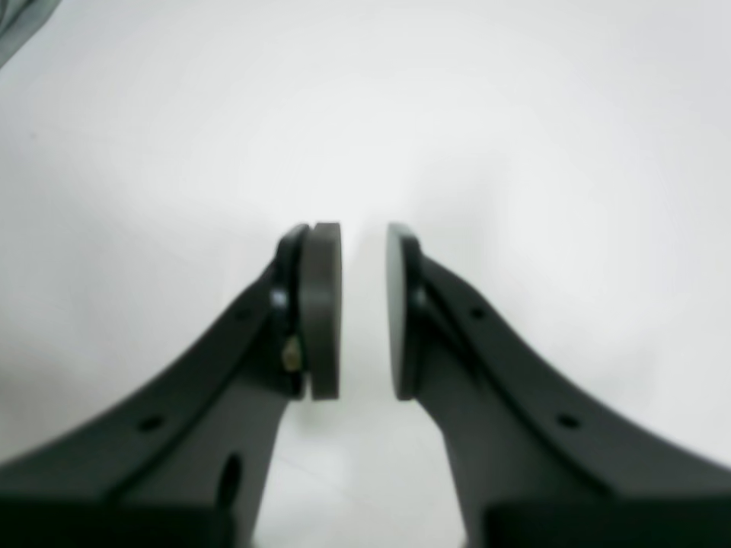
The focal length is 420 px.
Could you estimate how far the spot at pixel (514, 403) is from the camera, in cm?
6.1 centimeters
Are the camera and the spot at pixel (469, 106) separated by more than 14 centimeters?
Yes
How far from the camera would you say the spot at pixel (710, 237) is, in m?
0.209 meters
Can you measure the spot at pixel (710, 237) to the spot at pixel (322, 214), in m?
0.195 meters
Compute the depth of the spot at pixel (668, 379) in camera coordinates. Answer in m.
0.185 meters
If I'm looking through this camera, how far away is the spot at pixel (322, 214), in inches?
8.6 inches
